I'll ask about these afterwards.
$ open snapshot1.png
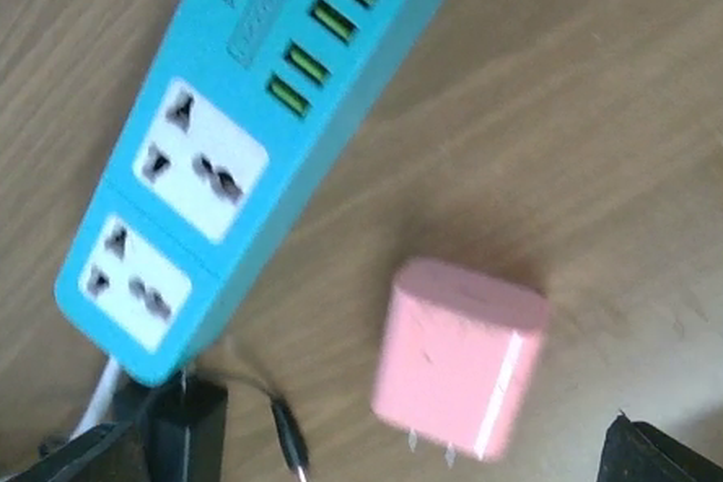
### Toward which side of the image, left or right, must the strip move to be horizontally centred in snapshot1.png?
Right

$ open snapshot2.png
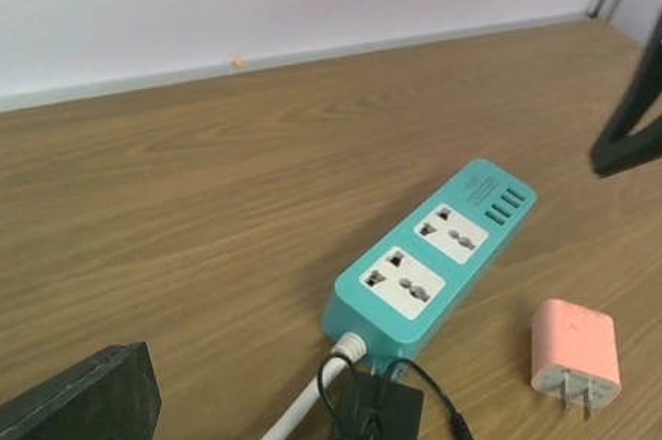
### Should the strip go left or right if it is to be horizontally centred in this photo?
Left

